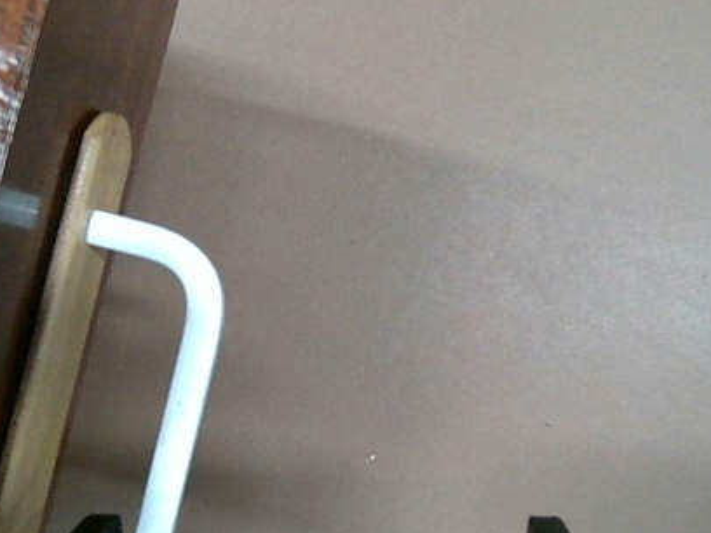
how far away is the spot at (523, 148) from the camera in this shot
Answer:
about 29.1 cm
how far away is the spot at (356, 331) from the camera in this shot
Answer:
about 28.4 cm
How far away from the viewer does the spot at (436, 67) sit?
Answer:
about 29.2 cm
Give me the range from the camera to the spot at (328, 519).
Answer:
about 27.8 cm
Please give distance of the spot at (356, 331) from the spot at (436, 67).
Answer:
about 11.8 cm
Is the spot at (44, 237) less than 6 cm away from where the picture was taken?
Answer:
no
